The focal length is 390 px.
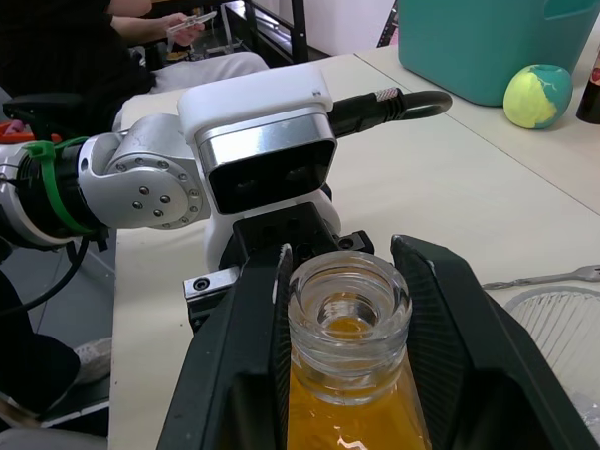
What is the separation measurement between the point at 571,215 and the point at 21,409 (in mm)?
1162

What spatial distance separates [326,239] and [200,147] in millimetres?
58

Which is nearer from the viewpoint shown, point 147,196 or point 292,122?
point 292,122

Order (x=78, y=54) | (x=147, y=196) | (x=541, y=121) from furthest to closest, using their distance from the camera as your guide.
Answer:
1. (x=78, y=54)
2. (x=541, y=121)
3. (x=147, y=196)

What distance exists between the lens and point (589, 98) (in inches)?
16.19

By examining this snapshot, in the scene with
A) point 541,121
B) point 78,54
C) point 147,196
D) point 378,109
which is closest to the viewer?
point 378,109

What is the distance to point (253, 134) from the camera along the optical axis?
112 mm

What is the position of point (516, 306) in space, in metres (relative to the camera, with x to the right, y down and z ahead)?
(0.094, 0.035, 0.164)

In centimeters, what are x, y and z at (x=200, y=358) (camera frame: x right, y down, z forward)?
(-1.6, 2.2, 6.2)

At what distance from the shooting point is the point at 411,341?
86 mm

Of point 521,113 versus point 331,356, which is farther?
point 521,113

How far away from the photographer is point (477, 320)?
0.063 meters

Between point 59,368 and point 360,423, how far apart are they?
110.2 centimetres

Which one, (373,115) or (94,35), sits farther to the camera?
(94,35)

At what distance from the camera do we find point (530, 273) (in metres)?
0.276

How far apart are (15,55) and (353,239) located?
110.0 centimetres

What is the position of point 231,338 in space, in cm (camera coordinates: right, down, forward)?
(-1.1, 1.9, 6.3)

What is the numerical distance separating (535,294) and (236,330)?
150mm

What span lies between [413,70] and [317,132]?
51.2 centimetres

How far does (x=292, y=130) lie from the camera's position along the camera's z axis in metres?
0.113

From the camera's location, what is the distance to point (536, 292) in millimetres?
164

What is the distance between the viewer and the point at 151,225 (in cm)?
23.7

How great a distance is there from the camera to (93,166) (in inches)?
8.32
